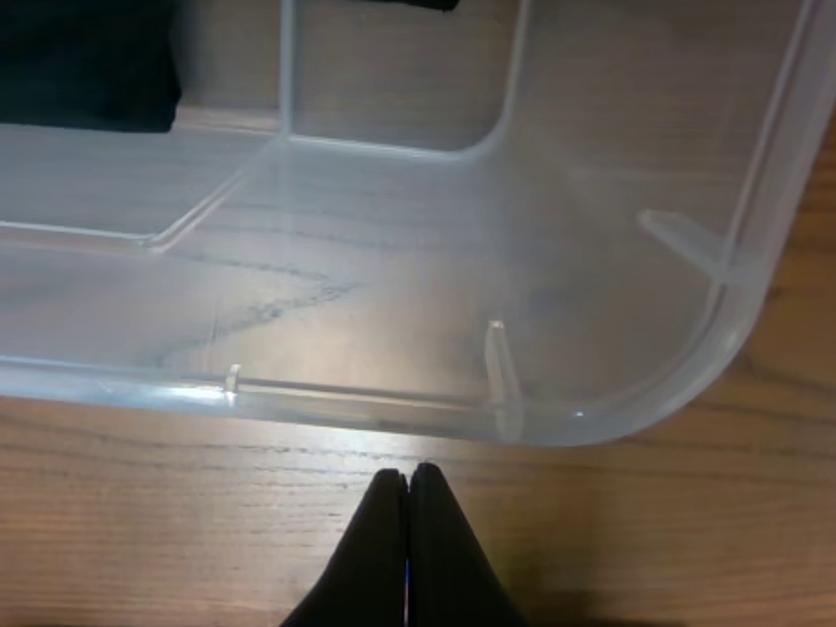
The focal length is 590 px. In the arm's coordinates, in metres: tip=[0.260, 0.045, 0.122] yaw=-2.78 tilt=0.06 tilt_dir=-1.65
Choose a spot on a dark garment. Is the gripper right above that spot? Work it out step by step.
Dark garment: at (10, 46)
Going straight down, the gripper lands at: (401, 254)
Gap right in the image ≈ -0.110 m
Gap up in the image ≈ 0.071 m
Image right, in the arm's axes = (cos(yaw), sin(yaw)) = (cos(-2.78), sin(-2.78)) = (-0.935, -0.354)
Image up, in the arm's axes = (-sin(yaw), cos(yaw)) = (0.354, -0.935)
Move = gap right · image right + gap up · image up = -0.110 · (-0.935, -0.354) + 0.071 · (0.354, -0.935) = (0.128, -0.027) m
Goal = tip + move = (0.260, 0.045) + (0.128, -0.027) = (0.388, 0.018) m
Distance to move = √(0.128² + (-0.027)²) = 0.131 m
Lined up (within 0.02 m)? 0.131 ≥ 0.02, so no
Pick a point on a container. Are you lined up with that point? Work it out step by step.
Container: at (605, 97)
Going straight down, the gripper lands at: (401, 254)
Gap right in the image ≈ 0.069 m
Gap up in the image ≈ 0.056 m
Image right, in the arm's axes = (cos(yaw), sin(yaw)) = (cos(-2.78), sin(-2.78)) = (-0.935, -0.354)
Image up, in the arm's axes = (-sin(yaw), cos(yaw)) = (0.354, -0.935)
Move = gap right · image right + gap up · image up = 0.069 · (-0.935, -0.354) + 0.056 · (0.354, -0.935) = (-0.045, -0.077) m
Goal = tip + move = (0.260, 0.045) + (-0.045, -0.077) = (0.215, -0.032) m
Distance to move = √((-0.045)² + (-0.077)²) = 0.089 m
Lined up (within 0.02 m)? 0.089 ≥ 0.02, so no
